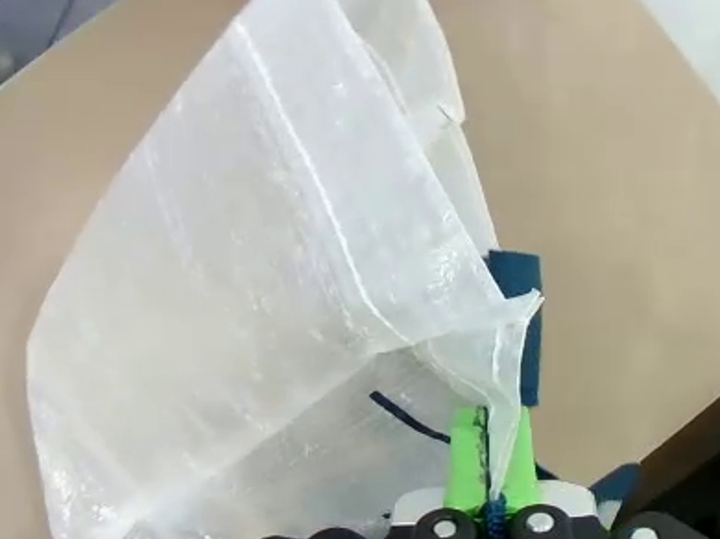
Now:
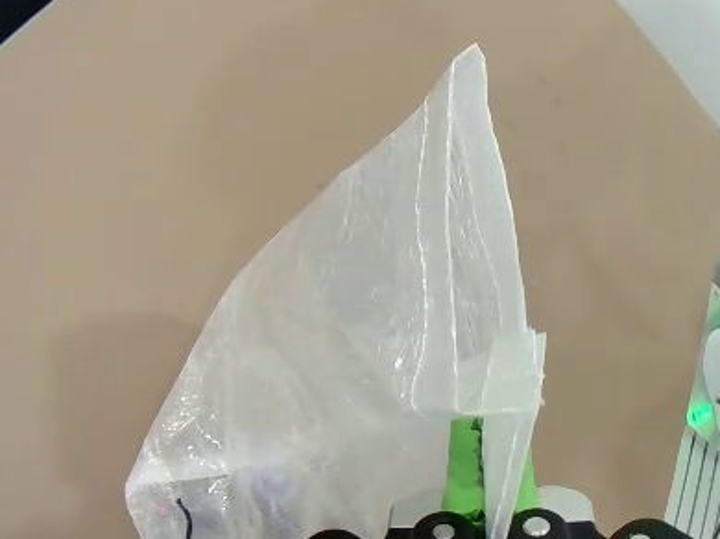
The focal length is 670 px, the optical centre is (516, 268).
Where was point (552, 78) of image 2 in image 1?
[600, 100]
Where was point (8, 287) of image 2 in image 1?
[78, 228]
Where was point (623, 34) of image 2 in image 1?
[671, 65]
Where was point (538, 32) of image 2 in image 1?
[588, 57]
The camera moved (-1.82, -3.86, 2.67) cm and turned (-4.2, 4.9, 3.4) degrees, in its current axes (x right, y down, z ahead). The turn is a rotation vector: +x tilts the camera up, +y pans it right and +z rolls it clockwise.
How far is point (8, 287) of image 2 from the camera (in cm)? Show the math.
Same point in image 1: (78, 228)
Lens distortion: too large to triangulate
Depth ≈ 26.9 cm
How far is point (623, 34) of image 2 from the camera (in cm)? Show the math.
Same point in image 1: (671, 65)
Lens distortion: too large to triangulate
Depth ≈ 74.0 cm
